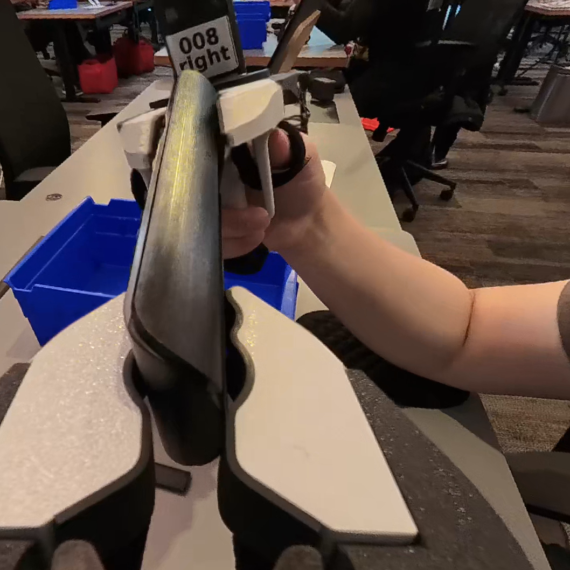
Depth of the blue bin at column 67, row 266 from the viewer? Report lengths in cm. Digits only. 50.7
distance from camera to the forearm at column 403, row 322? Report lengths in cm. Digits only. 39.0
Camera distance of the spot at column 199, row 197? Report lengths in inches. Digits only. 4.6
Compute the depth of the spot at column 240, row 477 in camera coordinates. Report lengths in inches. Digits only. 2.7
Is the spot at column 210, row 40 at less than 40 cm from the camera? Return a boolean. true
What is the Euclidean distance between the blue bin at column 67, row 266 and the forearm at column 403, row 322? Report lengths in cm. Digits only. 39.2
